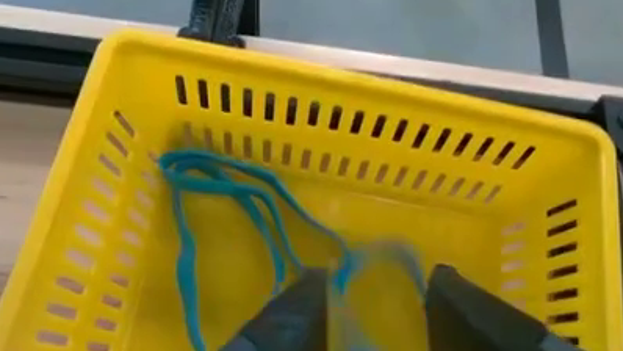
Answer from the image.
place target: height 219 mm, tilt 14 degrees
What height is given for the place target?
219 mm
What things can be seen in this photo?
A plastic basket with slots, a blue strap or cord, and blurry dark gripper fingers.
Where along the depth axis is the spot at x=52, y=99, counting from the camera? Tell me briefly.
19.8 cm from the camera.
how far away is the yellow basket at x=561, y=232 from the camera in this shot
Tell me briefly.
15.7 cm, roughly.
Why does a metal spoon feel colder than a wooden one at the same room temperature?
Metal conducts heat away from your hand faster than wood does.
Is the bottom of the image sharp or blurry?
Blurry
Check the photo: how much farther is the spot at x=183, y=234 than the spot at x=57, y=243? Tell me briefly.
4.8 cm farther.
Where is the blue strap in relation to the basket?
Inside the basket
